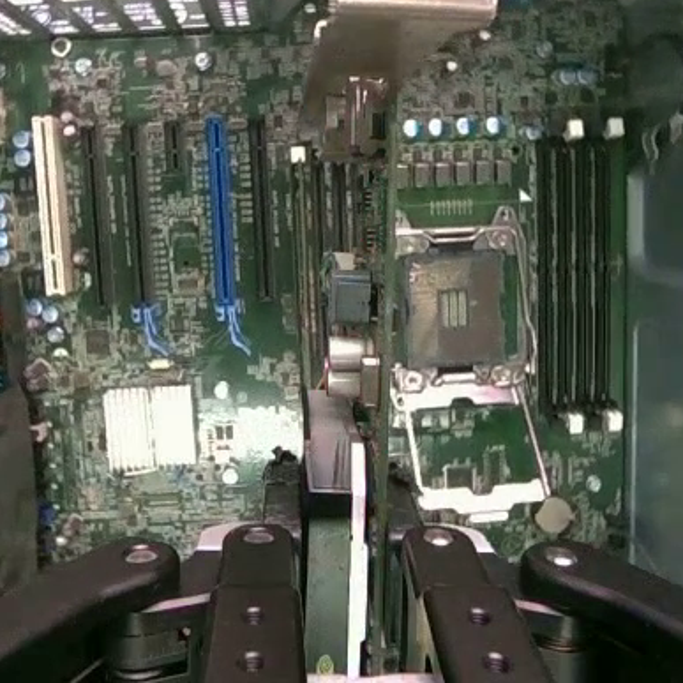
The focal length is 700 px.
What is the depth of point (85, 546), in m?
0.365
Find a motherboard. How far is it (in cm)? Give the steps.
Position in the image: (191, 255)
Opposite edges: (24, 325), (623, 251)
Apparent size = √((623 − 24)² + (325 − 251)²) = 604 px
Physical size ≈ 31.0 cm
Distance = focal length × physical size / apparent size = 700 × 31.0 / 604 = 35.9 cm
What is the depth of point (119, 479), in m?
0.362
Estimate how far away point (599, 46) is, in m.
0.351
